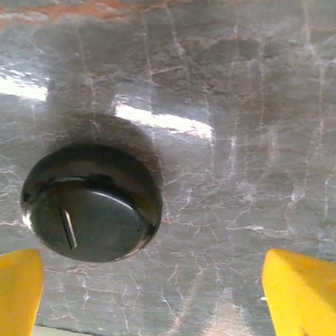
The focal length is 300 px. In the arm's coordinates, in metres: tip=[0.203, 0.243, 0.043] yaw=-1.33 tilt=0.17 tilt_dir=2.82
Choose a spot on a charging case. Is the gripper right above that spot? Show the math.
Charging case: at (92, 205)
Going straight down, the gripper lands at: (156, 231)
Offset right in the image ≈ -0.020 m
Offset up in the image ≈ 0.015 m
Image right, in the arm's axes = (cos(yaw), sin(yaw)) = (cos(-1.33), sin(-1.33)) = (0.238, -0.971)
Image up, in the arm's axes = (-sin(yaw), cos(yaw)) = (0.971, 0.238)
Move = offset right × image right + offset up × image up = -0.020 × (0.238, -0.971) + 0.015 × (0.971, 0.238) = (0.010, 0.023) m
New position = tip + move = (0.203, 0.243) + (0.010, 0.023) = (0.213, 0.266) m
Distance to move = √(0.010² + 0.023²) = 0.025 m
Lined up (within 0.02 m)? 0.025 ≥ 0.02, so no
